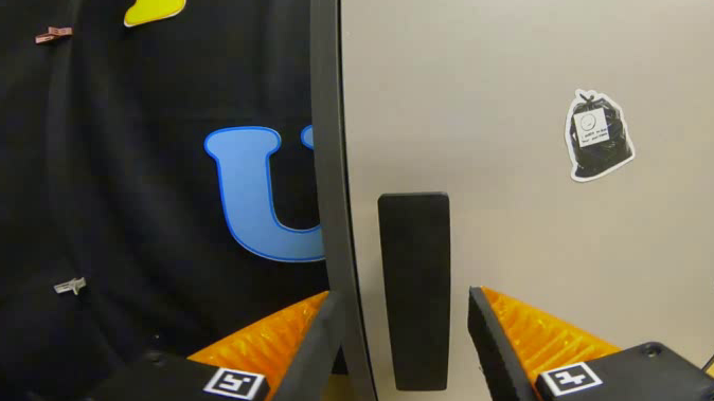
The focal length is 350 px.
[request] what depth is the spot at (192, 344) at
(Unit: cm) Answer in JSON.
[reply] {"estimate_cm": 71.4}
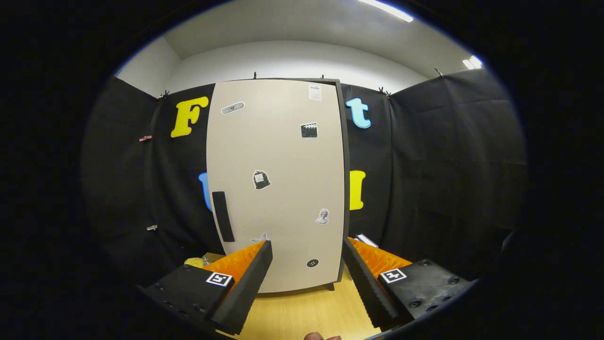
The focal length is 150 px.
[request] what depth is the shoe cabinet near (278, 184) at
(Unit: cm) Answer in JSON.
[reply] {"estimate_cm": 29.3}
